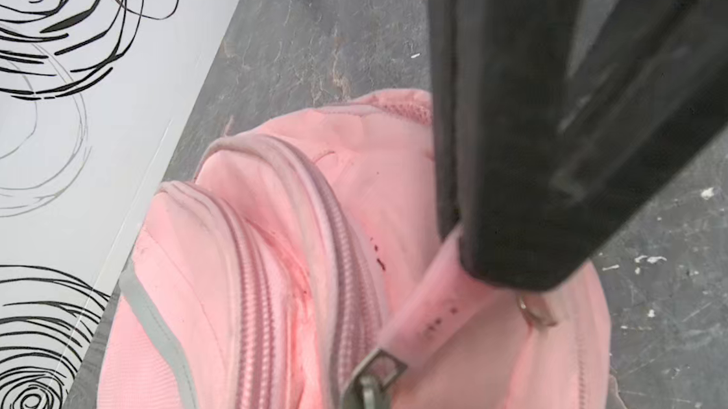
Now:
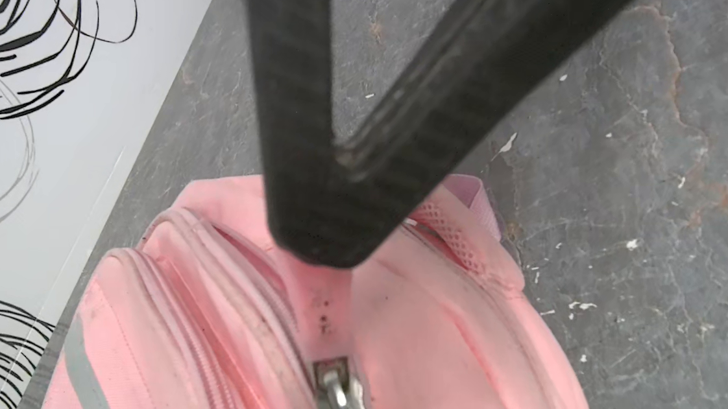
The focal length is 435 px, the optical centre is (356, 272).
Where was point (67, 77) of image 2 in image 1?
[115, 54]
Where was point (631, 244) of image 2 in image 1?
[706, 193]
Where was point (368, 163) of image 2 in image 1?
moved
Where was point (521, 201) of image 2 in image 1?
hidden
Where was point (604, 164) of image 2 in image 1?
hidden
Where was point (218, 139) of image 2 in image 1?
[261, 109]
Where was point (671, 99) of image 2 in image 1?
out of view
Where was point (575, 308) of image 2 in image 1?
[642, 262]
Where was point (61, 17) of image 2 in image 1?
out of view
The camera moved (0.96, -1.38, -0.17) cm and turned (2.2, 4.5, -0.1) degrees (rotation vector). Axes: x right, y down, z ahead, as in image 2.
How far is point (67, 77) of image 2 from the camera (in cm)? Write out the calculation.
Match in image 1: (115, 54)
Lens distortion: small, but non-square pixels can throw off triangulation
Depth by eye ≈ 57.6 cm
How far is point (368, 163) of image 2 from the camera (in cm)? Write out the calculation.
Match in image 1: it moved, so can't triangulate
Depth by eye ≈ 6.0 cm
